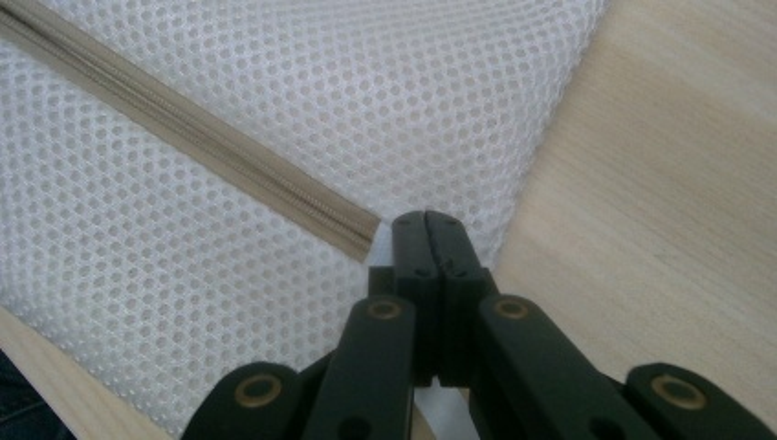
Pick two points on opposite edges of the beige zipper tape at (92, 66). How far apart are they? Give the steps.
Actual span ≈ 1.2 cm
Edge pixels: (172, 146), (197, 107)
Span in the image = √((197 − 172)² + (146 − 107)²) = 46 px
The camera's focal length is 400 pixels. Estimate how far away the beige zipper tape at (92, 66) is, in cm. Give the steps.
Distance from the camera = focal length × actual span ÷ span in the image = 400 × 1.2 ÷ 46 = 10.4 cm
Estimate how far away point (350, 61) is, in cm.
10.6
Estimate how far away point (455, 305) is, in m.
0.072
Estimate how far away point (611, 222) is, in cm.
11.2
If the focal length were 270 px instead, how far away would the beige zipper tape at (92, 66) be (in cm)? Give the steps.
Distance from the camera = focal length × actual span ÷ span in the image = 270 × 1.2 ÷ 46 = 7.0 cm
